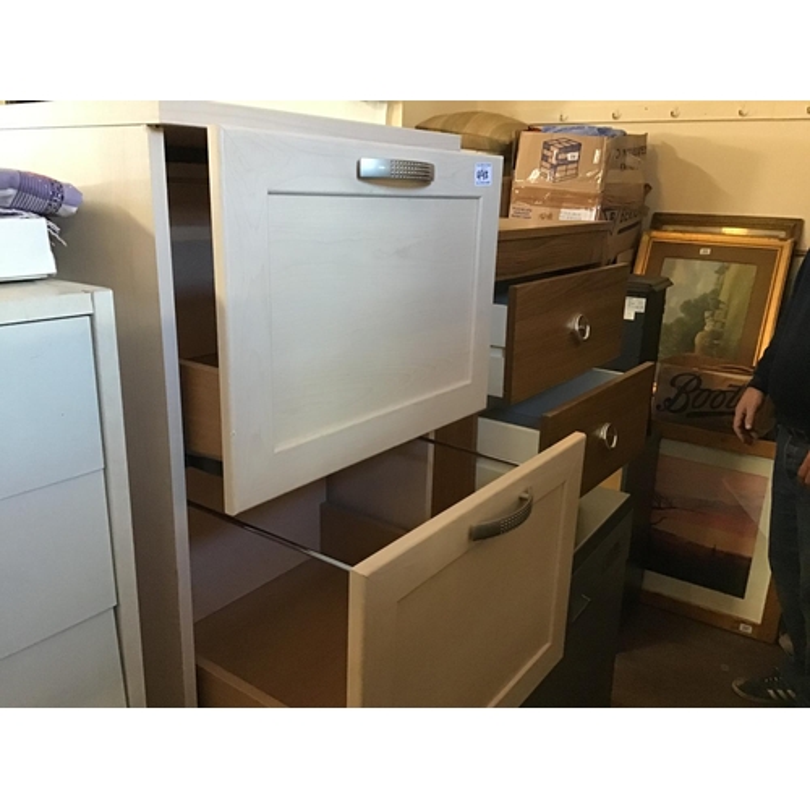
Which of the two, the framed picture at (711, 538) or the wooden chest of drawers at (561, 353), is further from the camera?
The framed picture
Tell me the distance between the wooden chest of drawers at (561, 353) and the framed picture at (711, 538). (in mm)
Approx. 989 mm
